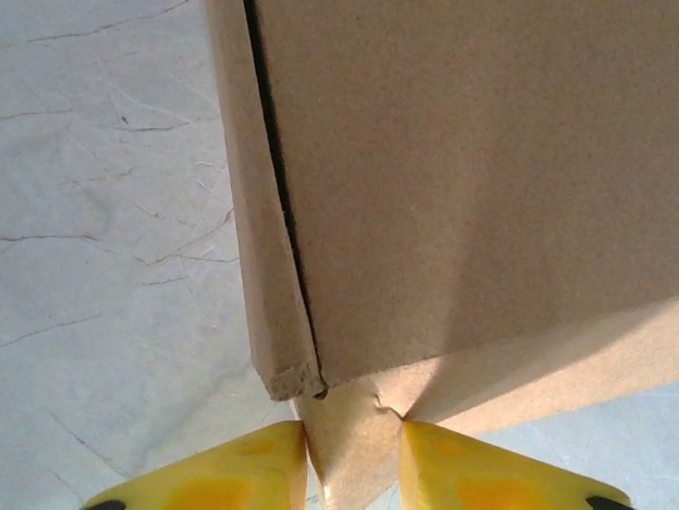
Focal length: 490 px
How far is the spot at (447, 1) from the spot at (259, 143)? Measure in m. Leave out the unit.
0.038
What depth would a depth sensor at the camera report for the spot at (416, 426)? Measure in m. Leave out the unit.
0.085
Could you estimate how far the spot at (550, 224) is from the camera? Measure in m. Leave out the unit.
0.076
